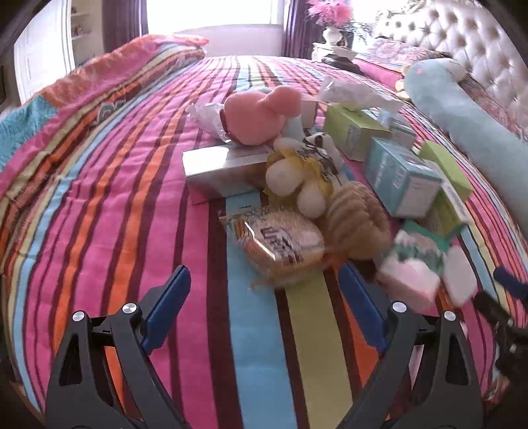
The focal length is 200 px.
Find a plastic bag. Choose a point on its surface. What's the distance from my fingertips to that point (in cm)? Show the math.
Where the fingertips would meet: pixel (263, 268), depth ≈ 13.1 cm
Plastic bag: pixel (281, 243), depth ≈ 12.6 cm
Forward = object depth - fingertip depth = 12.6 - 13.1 = -0.5 cm
Right of the fingertips ≈ 1.1 cm
Down from the fingertips ≈ -1.7 cm
Distance = sqrt(forward^2 + right^2 + down^2) = sqrt((-0.5)^2 + 1.1^2 + (-1.7)^2) = 2.1 cm
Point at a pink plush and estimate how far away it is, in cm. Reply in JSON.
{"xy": [253, 115], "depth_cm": 15.9}
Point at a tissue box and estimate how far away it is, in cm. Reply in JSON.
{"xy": [406, 185], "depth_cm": 13.4}
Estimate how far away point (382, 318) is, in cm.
6.3
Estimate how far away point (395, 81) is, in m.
0.675
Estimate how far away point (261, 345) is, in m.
0.106
